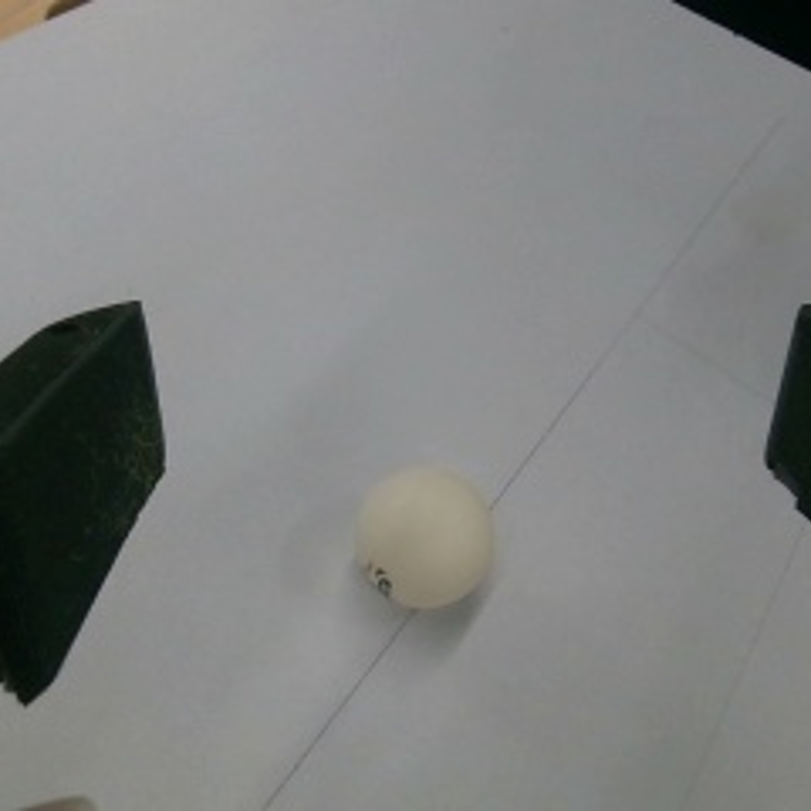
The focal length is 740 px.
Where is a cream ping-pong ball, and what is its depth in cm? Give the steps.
Pixel: (427, 525)
Edge pixels: (424, 468), (424, 606)
Size in the image = 606 - 468 = 138 px
True size ≈ 3.8 cm
Distance = focal length * true size / size in the image = 740 * 3.8 / 138 = 20.4 cm
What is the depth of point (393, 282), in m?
0.29
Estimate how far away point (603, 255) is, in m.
0.32
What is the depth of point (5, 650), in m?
0.07
